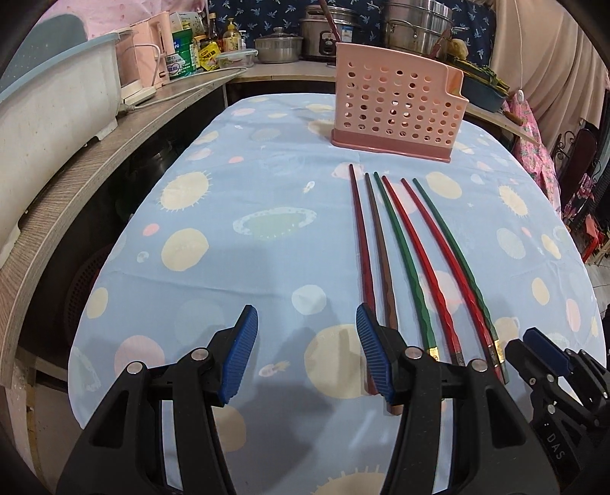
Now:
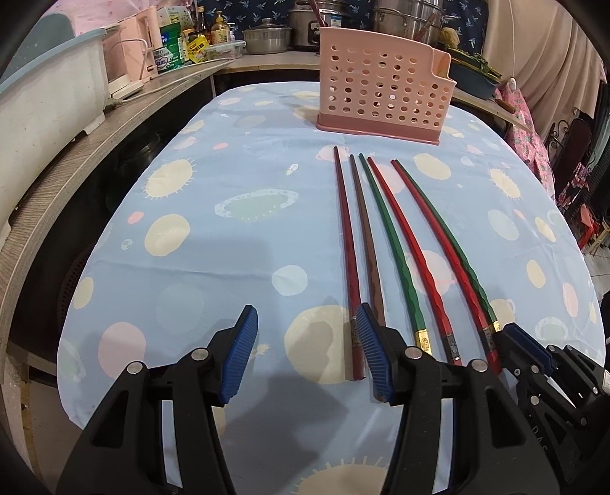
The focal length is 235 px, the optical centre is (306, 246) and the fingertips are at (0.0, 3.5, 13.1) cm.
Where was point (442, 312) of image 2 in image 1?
[451, 330]
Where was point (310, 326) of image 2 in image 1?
[328, 344]
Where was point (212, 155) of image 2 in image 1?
[228, 169]
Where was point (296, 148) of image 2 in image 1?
[312, 165]
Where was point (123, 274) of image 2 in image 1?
[139, 287]
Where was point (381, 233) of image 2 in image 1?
[396, 254]
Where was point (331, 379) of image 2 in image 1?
[345, 394]
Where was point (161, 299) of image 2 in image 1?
[178, 314]
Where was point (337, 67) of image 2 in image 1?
[354, 84]
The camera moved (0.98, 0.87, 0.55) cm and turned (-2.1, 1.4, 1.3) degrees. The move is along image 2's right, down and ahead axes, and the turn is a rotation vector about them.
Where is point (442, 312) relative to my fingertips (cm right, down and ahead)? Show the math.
Same point in image 1: (451, 330)
Lens distortion: too large to triangulate
Estimated depth ≈ 14.0 cm
Right of the camera ≈ 9.6 cm
Down from the camera ≈ 4.6 cm
Offset = (right, down, depth) - fingertips = (9.6, 4.6, 14.0) - (0.0, 3.5, 13.1) = (9.6, 1.1, 0.9) cm
Between the fingers? no
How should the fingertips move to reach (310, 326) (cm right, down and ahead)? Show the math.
Same point in image 1: (328, 344)
Lens distortion: too large to triangulate
Estimated depth ≈ 14.1 cm
Right of the camera ≈ 0.3 cm
Down from the camera ≈ 5.0 cm
Offset = (right, down, depth) - fingertips = (0.3, 5.0, 14.1) - (0.0, 3.5, 13.1) = (0.3, 1.5, 1.0) cm
Between the fingers? maybe
